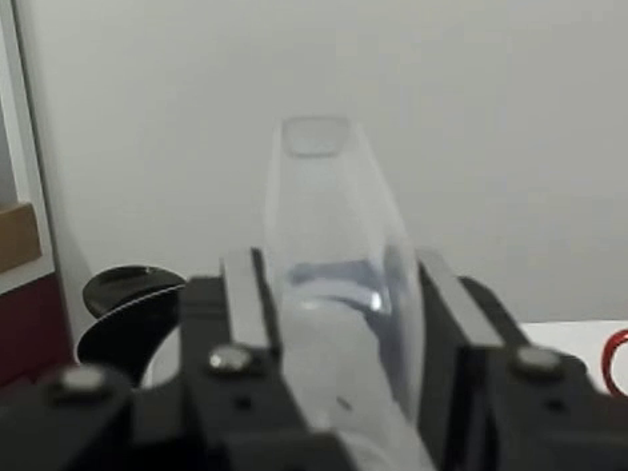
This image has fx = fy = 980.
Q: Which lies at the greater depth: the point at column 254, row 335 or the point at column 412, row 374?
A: the point at column 412, row 374
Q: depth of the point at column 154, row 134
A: 117.7 centimetres
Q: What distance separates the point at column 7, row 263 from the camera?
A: 120.8 centimetres
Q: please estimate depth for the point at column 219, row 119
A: 113.2 centimetres
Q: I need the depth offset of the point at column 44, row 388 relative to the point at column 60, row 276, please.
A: -117.4 centimetres
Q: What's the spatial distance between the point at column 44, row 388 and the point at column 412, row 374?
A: 6.7 centimetres
